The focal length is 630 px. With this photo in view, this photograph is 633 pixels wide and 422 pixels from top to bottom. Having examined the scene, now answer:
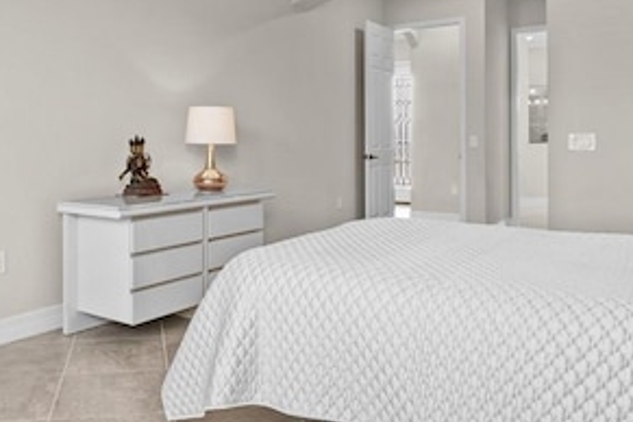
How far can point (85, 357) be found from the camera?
3.04 m

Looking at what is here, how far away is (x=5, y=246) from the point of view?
3106 mm

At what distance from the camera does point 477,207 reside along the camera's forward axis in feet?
23.9

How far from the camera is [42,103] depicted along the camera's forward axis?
3.23 metres

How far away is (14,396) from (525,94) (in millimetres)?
7748

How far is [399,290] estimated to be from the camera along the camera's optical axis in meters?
2.02

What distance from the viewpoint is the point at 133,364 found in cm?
299

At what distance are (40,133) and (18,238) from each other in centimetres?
57

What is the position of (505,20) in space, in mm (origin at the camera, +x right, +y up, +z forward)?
(2171, 2270, 7692)

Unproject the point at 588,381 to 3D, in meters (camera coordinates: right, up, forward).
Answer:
(0.66, -0.42, 1.76)

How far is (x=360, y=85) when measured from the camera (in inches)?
264

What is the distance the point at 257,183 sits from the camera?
506cm

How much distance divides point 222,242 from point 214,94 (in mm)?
1264

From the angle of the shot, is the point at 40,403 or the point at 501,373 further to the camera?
the point at 40,403

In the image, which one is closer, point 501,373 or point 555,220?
point 501,373

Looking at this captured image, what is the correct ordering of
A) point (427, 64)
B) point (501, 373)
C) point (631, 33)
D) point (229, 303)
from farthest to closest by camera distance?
1. point (427, 64)
2. point (631, 33)
3. point (229, 303)
4. point (501, 373)

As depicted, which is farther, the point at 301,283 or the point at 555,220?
the point at 555,220

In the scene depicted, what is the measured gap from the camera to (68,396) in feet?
8.46

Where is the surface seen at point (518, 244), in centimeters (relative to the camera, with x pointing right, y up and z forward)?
(82, -13, 285)

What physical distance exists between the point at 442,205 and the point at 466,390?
639 centimetres

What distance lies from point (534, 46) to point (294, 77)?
233 inches

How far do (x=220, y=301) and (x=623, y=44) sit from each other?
321 cm

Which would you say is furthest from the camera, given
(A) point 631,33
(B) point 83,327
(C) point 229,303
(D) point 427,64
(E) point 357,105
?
(D) point 427,64
